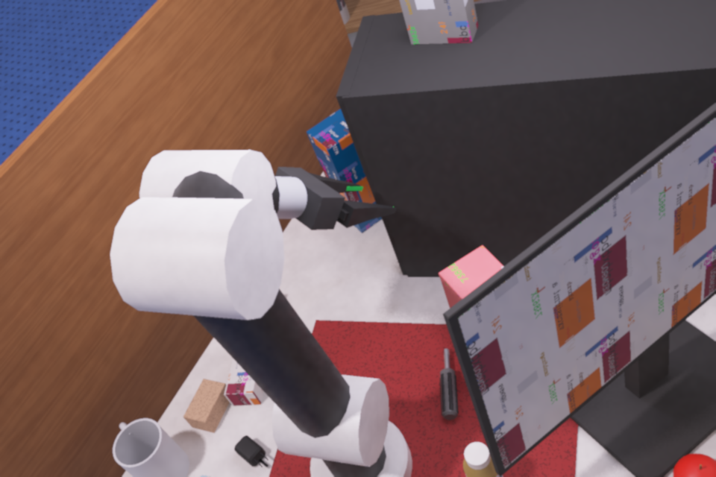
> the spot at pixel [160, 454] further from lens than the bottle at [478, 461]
Yes.
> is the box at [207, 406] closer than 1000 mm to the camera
No.
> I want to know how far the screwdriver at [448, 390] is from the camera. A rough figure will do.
About 1134 mm.
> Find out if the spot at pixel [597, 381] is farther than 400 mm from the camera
Yes.
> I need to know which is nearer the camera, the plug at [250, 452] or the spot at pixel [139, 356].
The plug at [250, 452] sits closer.
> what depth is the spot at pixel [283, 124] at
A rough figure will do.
The spot at pixel [283, 124] sits about 1585 mm away.
